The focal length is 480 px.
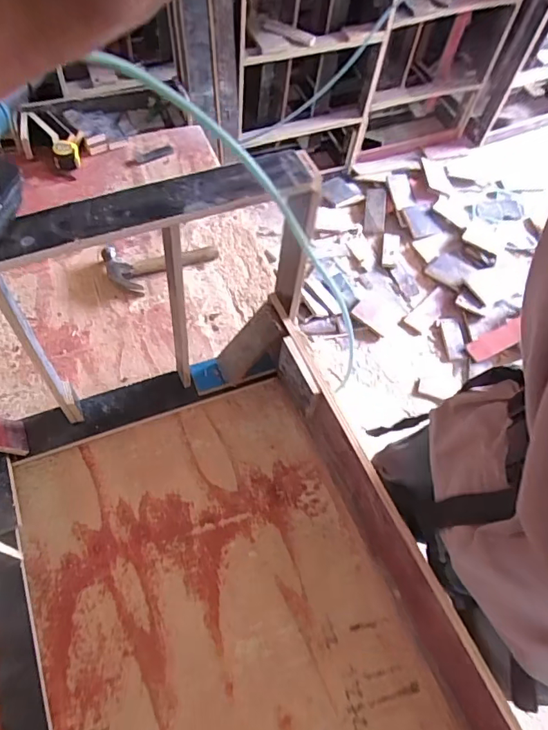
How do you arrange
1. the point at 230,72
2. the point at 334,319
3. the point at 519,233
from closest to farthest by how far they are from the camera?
the point at 230,72 → the point at 334,319 → the point at 519,233

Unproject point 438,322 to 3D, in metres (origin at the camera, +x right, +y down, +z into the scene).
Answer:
(0.606, -0.140, 1.940)

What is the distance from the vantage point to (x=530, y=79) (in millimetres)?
2474

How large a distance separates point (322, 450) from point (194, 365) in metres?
0.291

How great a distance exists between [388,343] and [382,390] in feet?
0.725

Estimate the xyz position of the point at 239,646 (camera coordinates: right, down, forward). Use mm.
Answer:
(-51, 411, 643)

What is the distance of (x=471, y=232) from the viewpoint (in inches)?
88.46

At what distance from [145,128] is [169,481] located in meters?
1.080

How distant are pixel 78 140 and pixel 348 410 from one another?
113.1cm

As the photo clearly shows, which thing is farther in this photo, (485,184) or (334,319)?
(485,184)

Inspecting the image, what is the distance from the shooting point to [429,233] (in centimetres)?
220.9

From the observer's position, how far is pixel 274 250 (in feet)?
7.053

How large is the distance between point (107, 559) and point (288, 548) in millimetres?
288

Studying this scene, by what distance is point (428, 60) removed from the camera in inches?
90.85

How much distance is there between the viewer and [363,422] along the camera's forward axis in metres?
1.642

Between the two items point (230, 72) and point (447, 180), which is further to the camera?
point (447, 180)

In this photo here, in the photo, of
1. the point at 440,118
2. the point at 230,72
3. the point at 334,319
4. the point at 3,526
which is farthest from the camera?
the point at 440,118

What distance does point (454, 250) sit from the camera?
2.176 m

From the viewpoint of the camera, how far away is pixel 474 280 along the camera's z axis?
6.802 ft

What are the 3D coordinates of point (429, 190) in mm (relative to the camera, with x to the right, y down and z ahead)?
(646, -722, 2275)

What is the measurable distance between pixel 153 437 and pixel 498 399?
54.0 centimetres

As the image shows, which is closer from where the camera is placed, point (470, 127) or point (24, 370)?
point (24, 370)

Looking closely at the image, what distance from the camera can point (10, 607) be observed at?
63.4 centimetres
